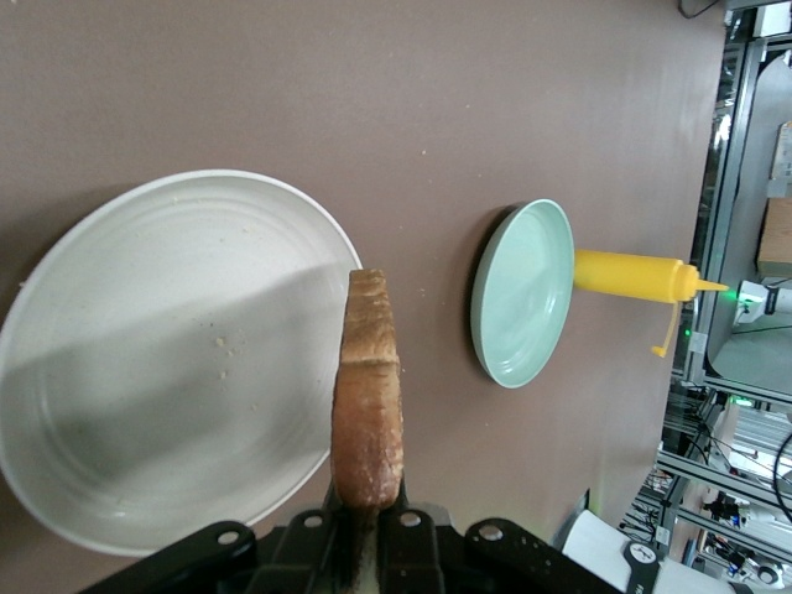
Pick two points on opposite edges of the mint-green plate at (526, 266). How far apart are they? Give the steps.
True span ≈ 19.6 cm
Edge pixels: (503, 385), (540, 200)
Span in pixels = √((540 - 503)² + (385 - 200)²) = 189 px
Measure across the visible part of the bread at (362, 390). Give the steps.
True span ≈ 1.7 cm
Edge pixels: (334, 390), (399, 390)
Span in pixels = 399 - 334 = 65 px
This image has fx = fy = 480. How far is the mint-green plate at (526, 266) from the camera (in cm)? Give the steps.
Depth = focal length × true span / span in pixels = 480 × 19.6 / 189 = 49.8 cm
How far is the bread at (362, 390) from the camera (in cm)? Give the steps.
Depth = focal length × true span / span in pixels = 480 × 1.7 / 65 = 12.6 cm
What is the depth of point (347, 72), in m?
0.30
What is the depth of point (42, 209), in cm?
19.8
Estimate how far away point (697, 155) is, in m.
1.10
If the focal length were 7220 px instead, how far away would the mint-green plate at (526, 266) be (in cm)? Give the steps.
Depth = focal length × true span / span in pixels = 7220 × 19.6 / 189 = 748.7 cm
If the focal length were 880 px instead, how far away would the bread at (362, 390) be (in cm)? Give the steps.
Depth = focal length × true span / span in pixels = 880 × 1.7 / 65 = 23.0 cm
